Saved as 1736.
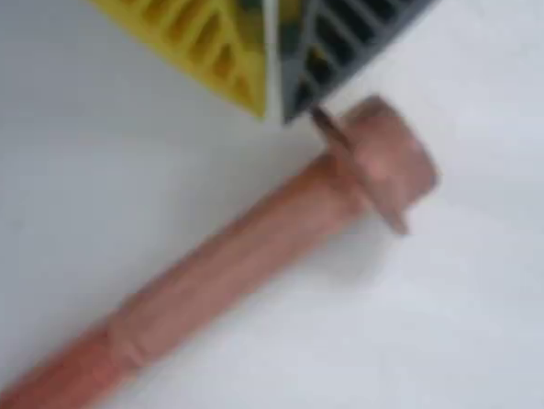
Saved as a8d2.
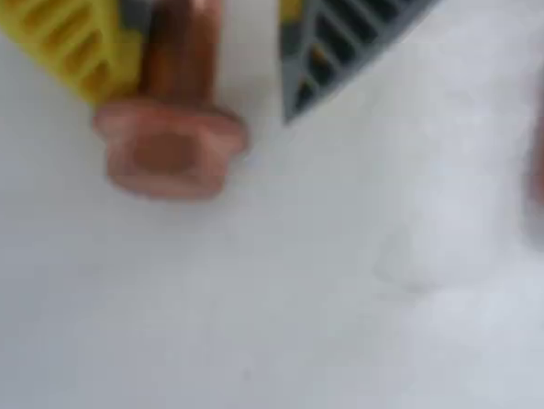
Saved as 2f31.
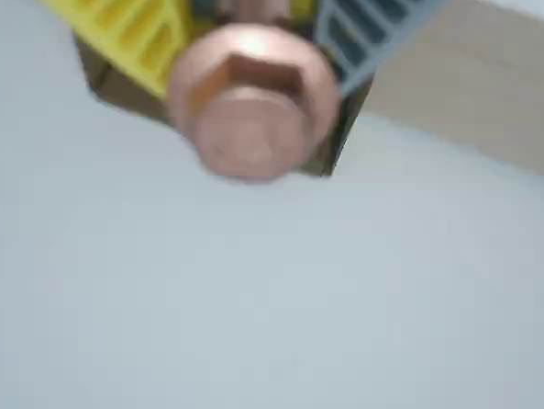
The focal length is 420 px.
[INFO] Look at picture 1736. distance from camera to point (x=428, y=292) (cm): 14.7
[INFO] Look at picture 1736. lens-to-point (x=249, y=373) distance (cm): 14.6
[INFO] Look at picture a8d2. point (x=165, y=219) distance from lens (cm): 13.5
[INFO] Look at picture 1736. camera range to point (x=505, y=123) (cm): 14.7
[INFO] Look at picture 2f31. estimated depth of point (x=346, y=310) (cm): 46.3
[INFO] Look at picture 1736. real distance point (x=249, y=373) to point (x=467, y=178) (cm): 10.2
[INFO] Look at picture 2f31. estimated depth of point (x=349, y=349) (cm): 46.3
